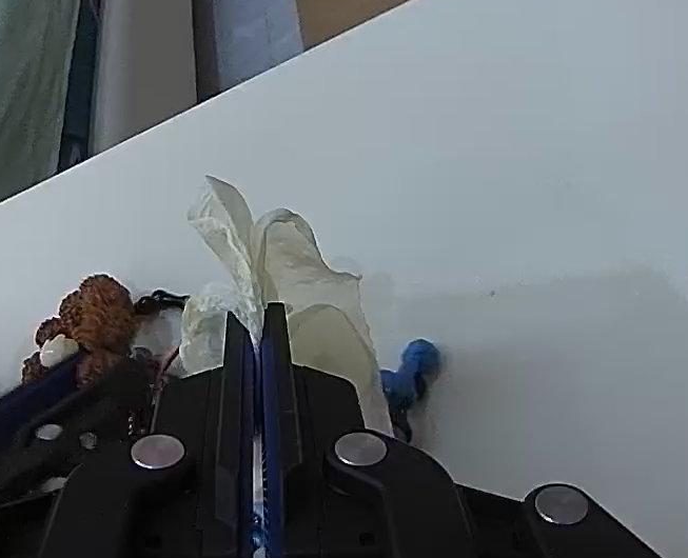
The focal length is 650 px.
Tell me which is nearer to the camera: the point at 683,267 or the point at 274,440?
the point at 274,440

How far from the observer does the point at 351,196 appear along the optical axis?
23.9 centimetres

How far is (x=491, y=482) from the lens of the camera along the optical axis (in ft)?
0.606

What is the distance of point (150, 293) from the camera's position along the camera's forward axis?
27.1 centimetres

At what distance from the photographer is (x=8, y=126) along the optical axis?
48.8 centimetres

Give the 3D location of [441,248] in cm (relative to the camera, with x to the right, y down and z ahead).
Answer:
(3.3, -0.9, 21.5)

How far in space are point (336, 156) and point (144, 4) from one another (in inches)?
25.51

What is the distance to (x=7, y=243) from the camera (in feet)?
1.093

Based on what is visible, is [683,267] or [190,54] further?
[190,54]

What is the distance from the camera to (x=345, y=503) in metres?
0.079

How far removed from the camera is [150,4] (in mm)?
772

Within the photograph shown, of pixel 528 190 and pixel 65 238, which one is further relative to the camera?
pixel 65 238

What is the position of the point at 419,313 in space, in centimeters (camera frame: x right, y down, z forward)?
(2.5, 1.2, 21.3)

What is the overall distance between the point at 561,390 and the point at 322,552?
0.429 ft

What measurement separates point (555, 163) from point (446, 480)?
0.489 ft

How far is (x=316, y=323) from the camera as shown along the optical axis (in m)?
0.124

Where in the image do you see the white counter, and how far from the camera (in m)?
[616,224], 0.187 m

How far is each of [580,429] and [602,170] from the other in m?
0.080

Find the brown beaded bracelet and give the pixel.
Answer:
(95,314)
